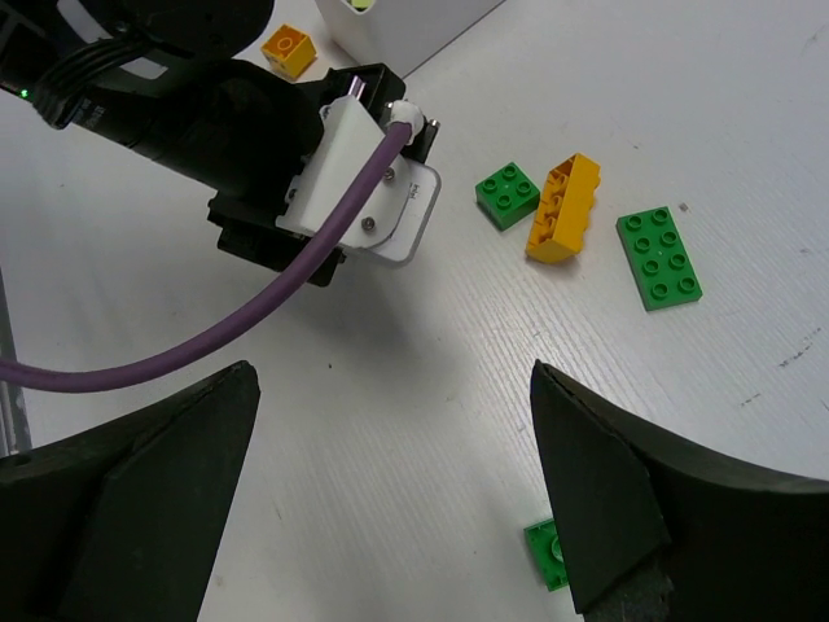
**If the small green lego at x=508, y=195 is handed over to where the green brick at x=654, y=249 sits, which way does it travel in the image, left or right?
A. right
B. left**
A

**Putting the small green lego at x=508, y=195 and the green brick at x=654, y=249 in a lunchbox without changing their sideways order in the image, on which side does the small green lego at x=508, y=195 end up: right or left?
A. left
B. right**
A

